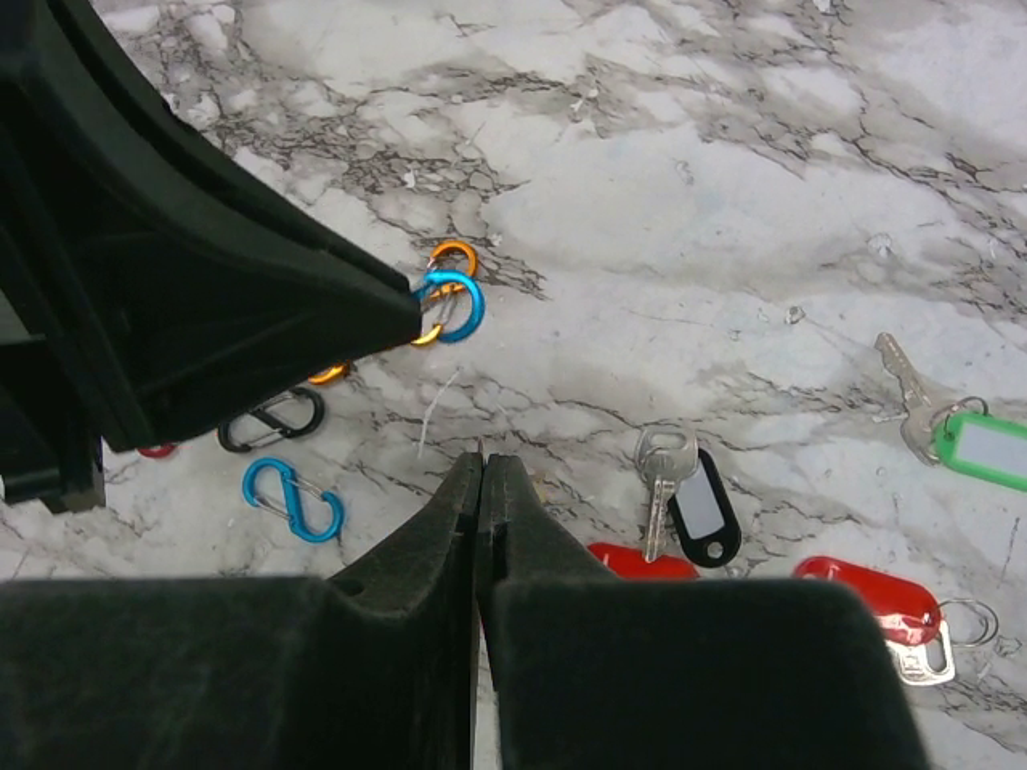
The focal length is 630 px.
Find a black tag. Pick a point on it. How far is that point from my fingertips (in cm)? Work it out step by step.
Where the fingertips would meet: pixel (487, 465), depth ≈ 14.9 cm
Black tag: pixel (700, 509), depth ≈ 23.2 cm
Ahead = object depth - fingertip depth = 23.2 - 14.9 = 8.3 cm
Right of the fingertips ≈ 7.4 cm
Down from the fingertips ≈ 2.6 cm
Distance = sqrt(ahead^2 + right^2 + down^2) = sqrt(8.3^2 + 7.4^2 + 2.6^2) = 11.4 cm
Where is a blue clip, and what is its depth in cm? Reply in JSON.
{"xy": [291, 482], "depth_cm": 27.6}
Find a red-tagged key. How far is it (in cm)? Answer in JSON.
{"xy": [907, 613], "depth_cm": 22.0}
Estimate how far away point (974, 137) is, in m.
0.26
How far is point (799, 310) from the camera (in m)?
0.25
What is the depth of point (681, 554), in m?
0.24
